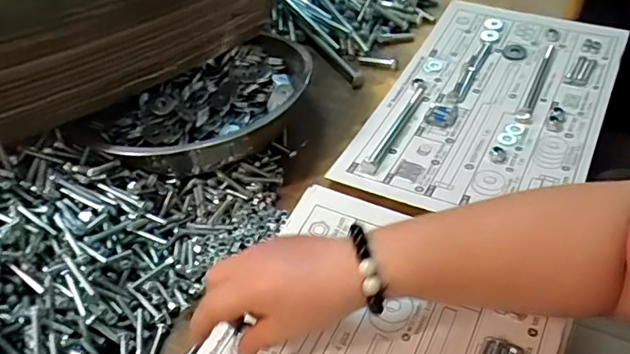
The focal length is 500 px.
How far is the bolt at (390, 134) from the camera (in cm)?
55.5
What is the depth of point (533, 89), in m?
0.590
